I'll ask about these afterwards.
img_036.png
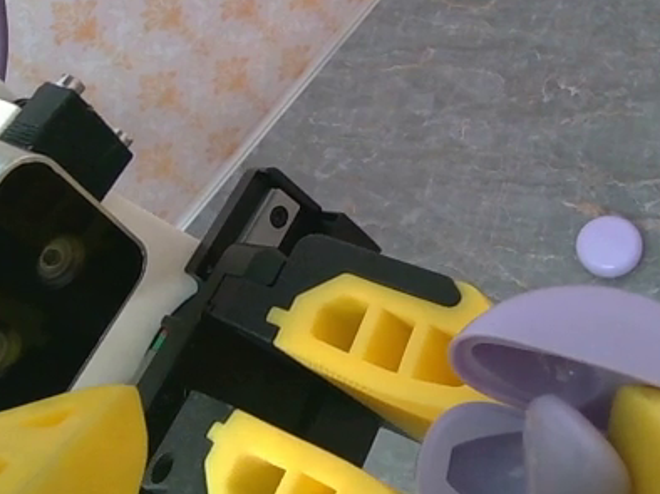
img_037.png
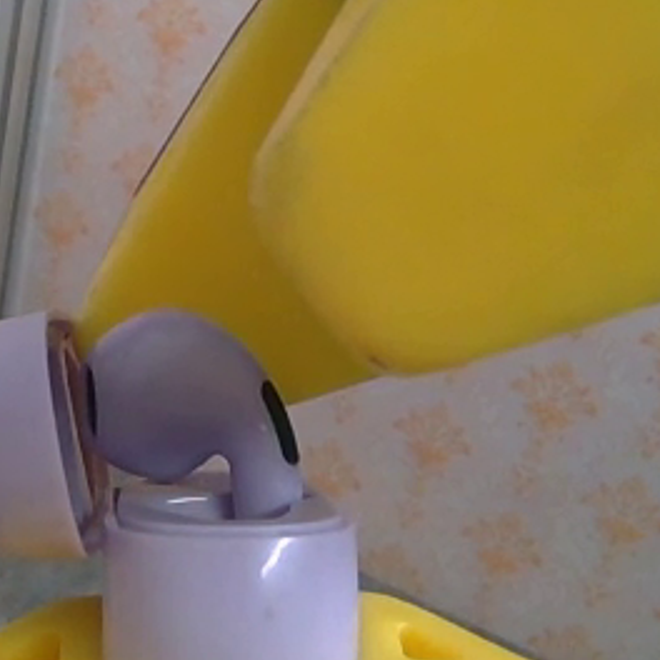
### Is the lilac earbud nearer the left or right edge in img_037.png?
left

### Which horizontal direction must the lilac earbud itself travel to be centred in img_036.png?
left

